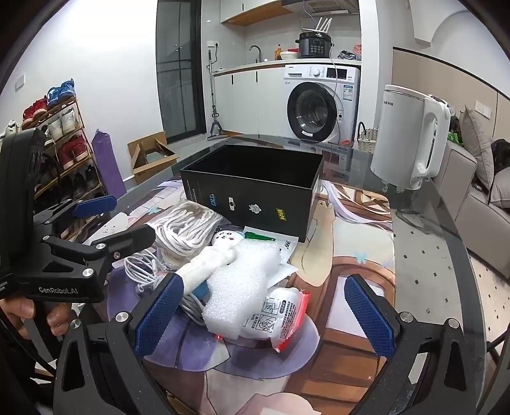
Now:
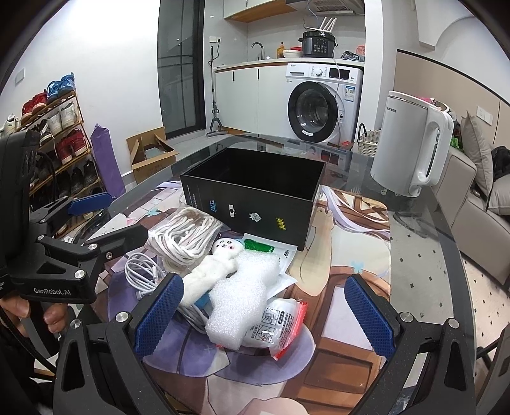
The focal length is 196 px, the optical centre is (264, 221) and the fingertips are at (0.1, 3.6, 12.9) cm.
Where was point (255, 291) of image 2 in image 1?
[254, 276]
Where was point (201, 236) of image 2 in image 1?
[201, 227]
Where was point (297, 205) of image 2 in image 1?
[297, 195]
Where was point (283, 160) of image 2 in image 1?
[282, 154]
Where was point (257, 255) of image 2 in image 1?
[257, 244]
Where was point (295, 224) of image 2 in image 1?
[295, 215]
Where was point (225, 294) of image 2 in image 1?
[224, 280]
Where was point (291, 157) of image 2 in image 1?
[290, 150]
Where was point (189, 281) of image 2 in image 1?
[188, 270]
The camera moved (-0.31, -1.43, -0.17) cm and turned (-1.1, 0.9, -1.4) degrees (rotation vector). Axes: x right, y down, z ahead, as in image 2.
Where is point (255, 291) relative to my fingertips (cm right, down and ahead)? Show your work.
Match in image 1: (254, 276)
Lens distortion: too large to triangulate
Depth by eye: about 13.9 cm
Right of the camera: about -0.7 cm
Down from the camera: about 5.2 cm
From the fingertips = (right, down, depth) - fingertips = (-0.7, 5.2, 13.9) - (0.1, 3.6, 12.9) = (-0.8, 1.6, 1.0) cm
Between the fingers? maybe
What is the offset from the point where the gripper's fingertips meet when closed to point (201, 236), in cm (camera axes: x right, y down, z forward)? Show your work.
Match in image 1: (201, 227)
Lens distortion: small
Without the rotation = (201, 227) rotated by (1.1, -0.9, 1.4) degrees = (198, 222)
Parallax in y = 222 - 236 = -14 px
Pixels from centre = 222 - 221 = 1 px
Depth = (focal length * move down - pixels from centre * move ahead) / parallax = (196 * (-1.43) - 1 * (-0.17)) / (-14) = (-280.28 - (-0.17)) / (-14) = -280.11 / (-14) = 20.0 cm
Right of the camera: about -6.7 cm
Down from the camera: about 1.6 cm
From the fingertips = (right, down, depth) - fingertips = (-6.7, 1.6, 20.0) - (0.1, 3.6, 12.9) = (-6.8, -2.0, 7.1) cm
Between the fingers? no
